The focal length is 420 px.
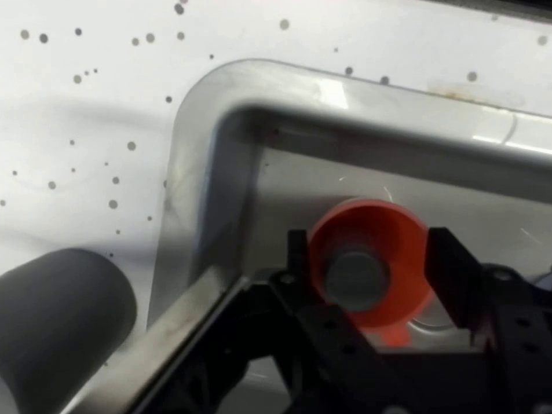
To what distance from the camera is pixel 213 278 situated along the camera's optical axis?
0.393ft

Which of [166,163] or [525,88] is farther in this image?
[166,163]

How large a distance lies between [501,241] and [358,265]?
9.2cm

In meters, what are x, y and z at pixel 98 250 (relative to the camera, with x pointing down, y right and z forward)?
(0.017, -0.068, 0.167)

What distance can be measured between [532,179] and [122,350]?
19.2cm

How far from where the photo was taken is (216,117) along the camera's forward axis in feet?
0.483

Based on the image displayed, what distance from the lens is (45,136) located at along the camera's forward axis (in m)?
0.160

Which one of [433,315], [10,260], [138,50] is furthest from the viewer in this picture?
[433,315]

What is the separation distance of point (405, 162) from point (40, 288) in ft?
0.500

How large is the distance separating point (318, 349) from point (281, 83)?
0.296 feet

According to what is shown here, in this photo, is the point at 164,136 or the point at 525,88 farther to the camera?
the point at 164,136

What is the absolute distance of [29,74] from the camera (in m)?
0.156

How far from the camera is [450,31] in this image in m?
0.133

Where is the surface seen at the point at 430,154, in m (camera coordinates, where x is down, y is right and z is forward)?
(-0.024, 0.071, 0.192)

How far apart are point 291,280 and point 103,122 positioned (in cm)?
9.0

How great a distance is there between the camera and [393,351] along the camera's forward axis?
0.095 metres

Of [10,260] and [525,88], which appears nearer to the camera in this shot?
[525,88]

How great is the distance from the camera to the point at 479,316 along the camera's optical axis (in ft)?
0.383

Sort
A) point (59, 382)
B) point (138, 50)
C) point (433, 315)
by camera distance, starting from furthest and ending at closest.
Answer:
point (433, 315) > point (138, 50) > point (59, 382)

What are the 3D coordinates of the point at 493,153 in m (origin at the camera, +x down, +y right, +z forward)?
(-0.018, 0.072, 0.137)

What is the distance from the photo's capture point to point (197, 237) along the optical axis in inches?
6.22

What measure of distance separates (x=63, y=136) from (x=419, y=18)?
5.12 inches

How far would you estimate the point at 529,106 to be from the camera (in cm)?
13.2
